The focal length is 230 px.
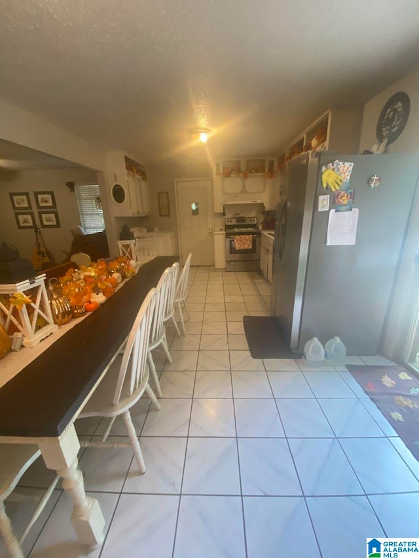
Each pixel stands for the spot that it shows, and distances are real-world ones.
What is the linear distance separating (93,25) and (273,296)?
262 cm

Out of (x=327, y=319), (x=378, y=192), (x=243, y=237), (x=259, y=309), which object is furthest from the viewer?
(x=243, y=237)

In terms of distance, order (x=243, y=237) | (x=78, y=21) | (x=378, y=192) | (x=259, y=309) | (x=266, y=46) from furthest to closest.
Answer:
(x=243, y=237) > (x=259, y=309) > (x=378, y=192) > (x=266, y=46) > (x=78, y=21)

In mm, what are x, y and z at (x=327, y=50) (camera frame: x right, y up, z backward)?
(765, 1484, -1488)

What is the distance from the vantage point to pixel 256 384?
179 centimetres

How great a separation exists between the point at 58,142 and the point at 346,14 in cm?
277

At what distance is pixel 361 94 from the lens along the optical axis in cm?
208

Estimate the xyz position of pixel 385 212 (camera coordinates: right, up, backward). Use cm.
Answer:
(134, 50, -174)

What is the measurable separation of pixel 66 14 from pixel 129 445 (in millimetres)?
2181

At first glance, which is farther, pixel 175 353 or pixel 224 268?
pixel 224 268

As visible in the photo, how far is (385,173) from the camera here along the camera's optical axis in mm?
1671

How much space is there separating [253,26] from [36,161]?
4.03 metres

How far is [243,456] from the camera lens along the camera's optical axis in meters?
1.28

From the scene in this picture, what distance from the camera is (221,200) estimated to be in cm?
468

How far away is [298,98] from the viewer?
214cm

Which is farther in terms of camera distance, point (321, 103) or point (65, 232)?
point (65, 232)

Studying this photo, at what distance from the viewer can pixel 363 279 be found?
1.90 m

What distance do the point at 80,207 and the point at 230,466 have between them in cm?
554

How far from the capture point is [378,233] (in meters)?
1.79

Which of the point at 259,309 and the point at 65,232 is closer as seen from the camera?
the point at 259,309

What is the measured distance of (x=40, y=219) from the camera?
518 centimetres

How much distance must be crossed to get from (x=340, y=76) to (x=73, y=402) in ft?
8.81

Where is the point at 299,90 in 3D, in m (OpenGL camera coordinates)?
(0.78, 1.64, -1.99)
